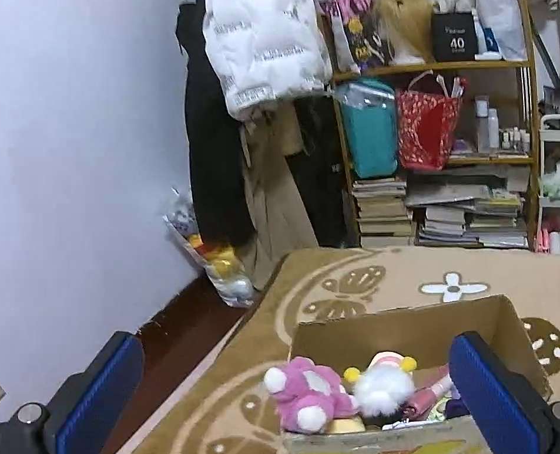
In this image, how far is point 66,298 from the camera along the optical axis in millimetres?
966

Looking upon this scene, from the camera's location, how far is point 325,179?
53.87 inches

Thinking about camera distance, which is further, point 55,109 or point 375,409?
point 55,109

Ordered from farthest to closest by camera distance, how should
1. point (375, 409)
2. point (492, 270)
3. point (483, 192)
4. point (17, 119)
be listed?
point (483, 192), point (17, 119), point (492, 270), point (375, 409)

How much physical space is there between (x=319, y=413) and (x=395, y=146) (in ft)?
3.368

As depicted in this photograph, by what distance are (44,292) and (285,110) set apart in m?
0.981

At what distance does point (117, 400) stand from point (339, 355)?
14.14 inches

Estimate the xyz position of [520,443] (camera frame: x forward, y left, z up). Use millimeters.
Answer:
(57, -54, -49)

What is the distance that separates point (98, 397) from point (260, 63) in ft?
3.029

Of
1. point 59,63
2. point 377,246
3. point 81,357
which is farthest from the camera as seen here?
point 377,246

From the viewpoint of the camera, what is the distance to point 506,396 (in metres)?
0.069

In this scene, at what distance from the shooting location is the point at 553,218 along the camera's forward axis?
110.3 cm

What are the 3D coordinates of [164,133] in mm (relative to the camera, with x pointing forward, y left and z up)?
(1272, 432, 347)

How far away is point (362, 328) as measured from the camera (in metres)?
0.383

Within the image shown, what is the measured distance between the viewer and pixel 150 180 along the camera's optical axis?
123.2cm

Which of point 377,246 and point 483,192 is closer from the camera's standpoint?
point 483,192

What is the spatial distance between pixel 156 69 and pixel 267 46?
55.9cm

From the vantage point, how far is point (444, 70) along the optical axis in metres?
0.993

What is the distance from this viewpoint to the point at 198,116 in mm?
1119

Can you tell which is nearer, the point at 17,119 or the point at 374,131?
the point at 17,119

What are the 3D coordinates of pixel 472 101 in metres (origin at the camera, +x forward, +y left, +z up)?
(1.106, -0.681, 0.450)

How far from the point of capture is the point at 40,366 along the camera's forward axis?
0.864 metres

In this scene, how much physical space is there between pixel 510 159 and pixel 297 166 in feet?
2.464
